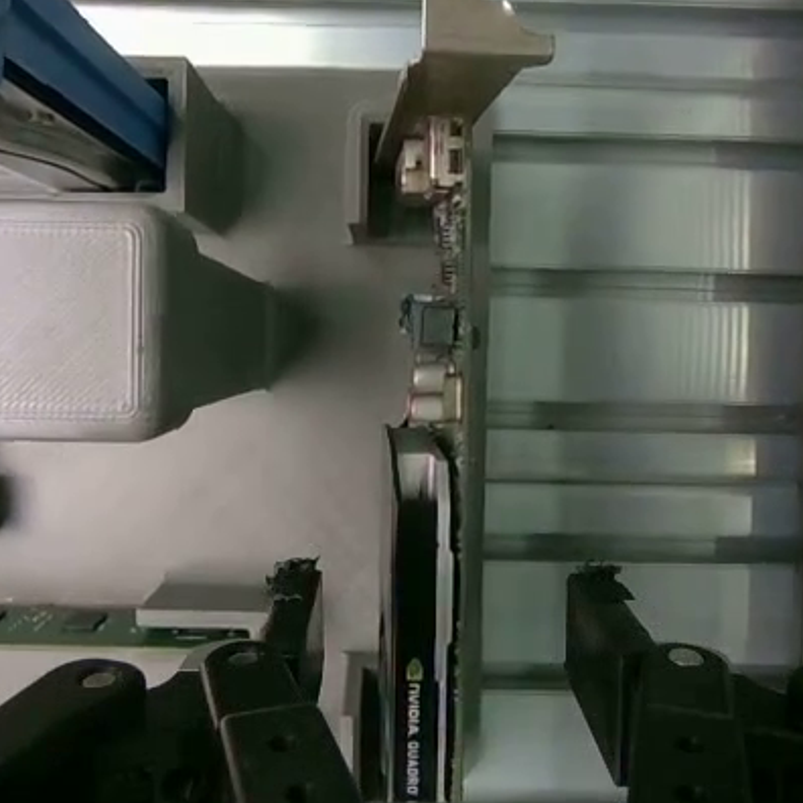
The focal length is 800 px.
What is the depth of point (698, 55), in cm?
23.5
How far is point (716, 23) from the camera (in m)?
0.23
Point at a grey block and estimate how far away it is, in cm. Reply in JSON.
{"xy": [49, 319], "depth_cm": 9.2}
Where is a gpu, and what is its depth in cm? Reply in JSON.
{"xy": [420, 674], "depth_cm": 15.9}
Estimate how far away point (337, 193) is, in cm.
23.3
